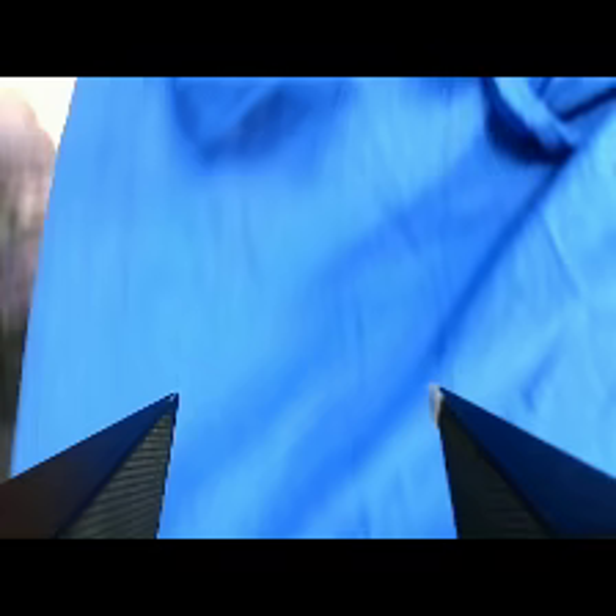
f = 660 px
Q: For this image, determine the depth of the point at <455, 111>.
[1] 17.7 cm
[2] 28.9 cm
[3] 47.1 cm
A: [2] 28.9 cm
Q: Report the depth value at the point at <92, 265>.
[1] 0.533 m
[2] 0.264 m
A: [2] 0.264 m
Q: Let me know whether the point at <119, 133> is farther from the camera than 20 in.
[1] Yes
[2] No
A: [2] No
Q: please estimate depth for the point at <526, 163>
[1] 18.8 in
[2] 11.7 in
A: [2] 11.7 in
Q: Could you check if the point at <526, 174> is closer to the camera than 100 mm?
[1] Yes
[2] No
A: [2] No
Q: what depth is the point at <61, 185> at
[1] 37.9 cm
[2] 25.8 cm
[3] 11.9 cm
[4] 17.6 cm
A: [2] 25.8 cm
